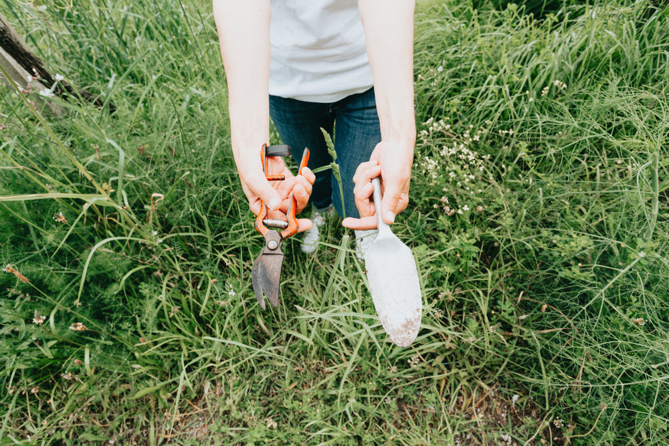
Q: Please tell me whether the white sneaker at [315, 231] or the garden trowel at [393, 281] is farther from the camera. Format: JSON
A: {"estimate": "white sneaker"}
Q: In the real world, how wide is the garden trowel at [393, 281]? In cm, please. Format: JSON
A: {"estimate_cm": 7.4}
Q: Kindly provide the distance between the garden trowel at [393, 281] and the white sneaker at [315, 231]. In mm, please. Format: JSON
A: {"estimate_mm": 416}
